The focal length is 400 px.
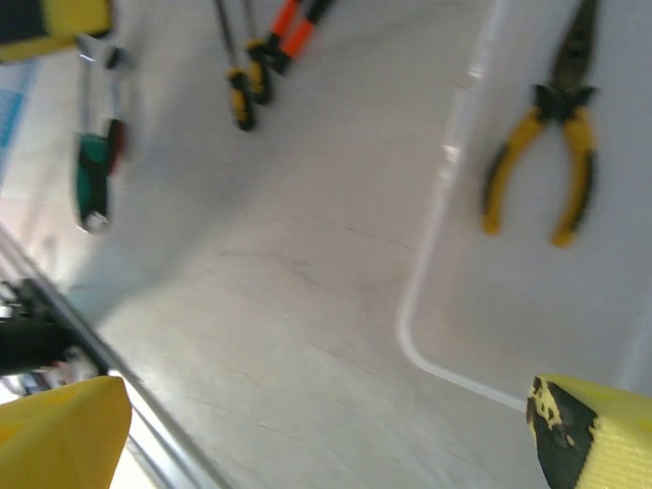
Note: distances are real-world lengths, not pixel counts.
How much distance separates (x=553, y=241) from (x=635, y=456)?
202 mm

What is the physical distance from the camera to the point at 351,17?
32.4 cm

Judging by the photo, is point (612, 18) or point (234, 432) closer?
point (612, 18)

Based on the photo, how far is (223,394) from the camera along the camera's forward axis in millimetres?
368

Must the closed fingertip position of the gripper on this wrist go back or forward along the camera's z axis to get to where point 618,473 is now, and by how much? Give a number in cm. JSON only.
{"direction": "back", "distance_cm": 2.7}

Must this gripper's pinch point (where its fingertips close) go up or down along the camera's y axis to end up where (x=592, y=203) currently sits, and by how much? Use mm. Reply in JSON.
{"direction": "up", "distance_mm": 61}

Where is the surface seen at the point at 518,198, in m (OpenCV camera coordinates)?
(0.127, -0.031, 0.257)

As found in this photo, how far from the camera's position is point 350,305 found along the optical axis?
31.3 cm

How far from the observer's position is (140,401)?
1.383ft

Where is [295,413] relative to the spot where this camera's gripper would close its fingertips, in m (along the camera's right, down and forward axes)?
(-0.023, 0.104, 0.239)

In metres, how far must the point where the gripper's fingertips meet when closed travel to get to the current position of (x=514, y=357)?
0.207

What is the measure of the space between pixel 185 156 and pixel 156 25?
0.160 meters

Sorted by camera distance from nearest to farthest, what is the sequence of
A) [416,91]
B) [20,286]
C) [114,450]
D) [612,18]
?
[114,450] → [612,18] → [416,91] → [20,286]

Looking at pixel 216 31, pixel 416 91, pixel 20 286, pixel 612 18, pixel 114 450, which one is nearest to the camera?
pixel 114 450

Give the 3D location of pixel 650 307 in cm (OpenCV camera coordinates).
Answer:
(18.6, 3.5, 22.3)

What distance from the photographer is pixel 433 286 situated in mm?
283

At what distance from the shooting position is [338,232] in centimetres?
32.1

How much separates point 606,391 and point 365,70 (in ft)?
0.953

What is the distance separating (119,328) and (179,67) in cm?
28.9

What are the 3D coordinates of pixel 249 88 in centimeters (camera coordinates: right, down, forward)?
(-6.6, -14.5, 36.6)

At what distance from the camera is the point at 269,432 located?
1.125 feet

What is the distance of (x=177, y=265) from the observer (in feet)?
1.322

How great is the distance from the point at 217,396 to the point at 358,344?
0.154 metres

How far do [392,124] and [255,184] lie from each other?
13.3 centimetres

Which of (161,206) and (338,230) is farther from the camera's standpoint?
(161,206)

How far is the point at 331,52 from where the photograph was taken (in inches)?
13.05
